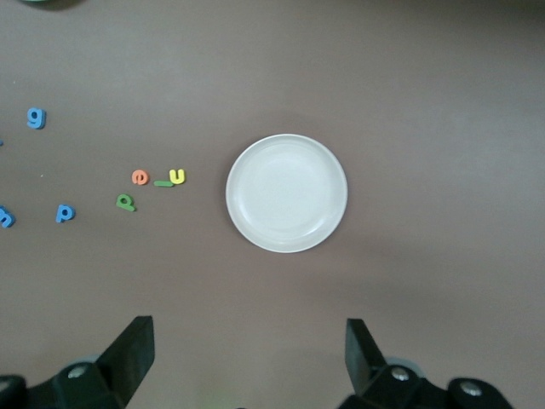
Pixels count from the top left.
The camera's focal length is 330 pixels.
Operator: Now find how far the spot at pixel (364, 383) is from the beige plate at pixel (287, 192). Give it in metres.
Robot: ~0.458m
Operator: How far is the spot at pixel (76, 139) located from the spot at pixel (26, 212), in metres?
Robot: ~0.164m
Operator: How far away does the spot at pixel (250, 144) sit from the point where this was shot, in metres?
Robot: ~0.555m
Operator: closest to cam between the spot at pixel (364, 383) and the spot at pixel (145, 78)?
Robot: the spot at pixel (364, 383)
